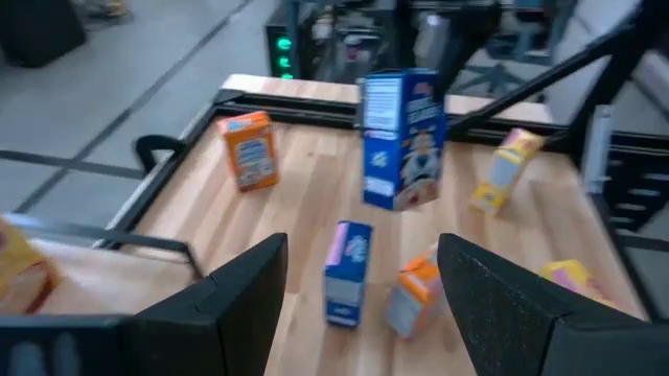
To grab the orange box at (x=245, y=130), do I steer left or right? The side of the gripper that the orange box at (x=245, y=130) is on is the left.
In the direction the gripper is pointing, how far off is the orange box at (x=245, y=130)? The forward offset of the orange box at (x=245, y=130) from the gripper's fingertips along the gripper's axis is 16.1 in.
